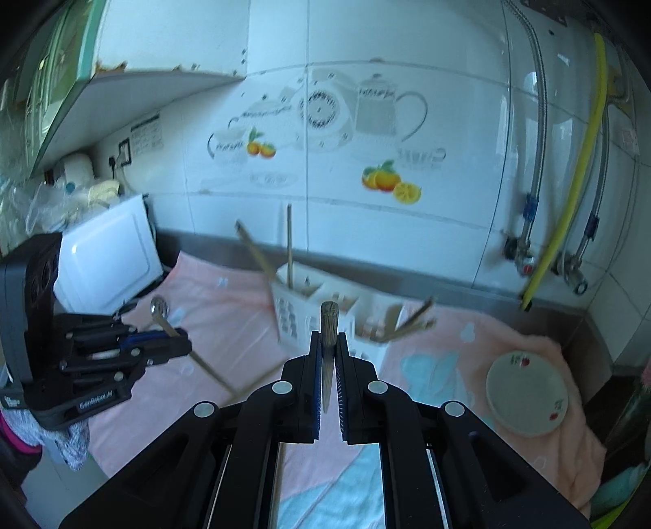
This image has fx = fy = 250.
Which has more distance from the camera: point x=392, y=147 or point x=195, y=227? Point x=195, y=227 is further away.
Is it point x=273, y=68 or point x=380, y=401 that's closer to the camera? Pretty sure it's point x=380, y=401.
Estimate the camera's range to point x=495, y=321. That's 38.7 cm.
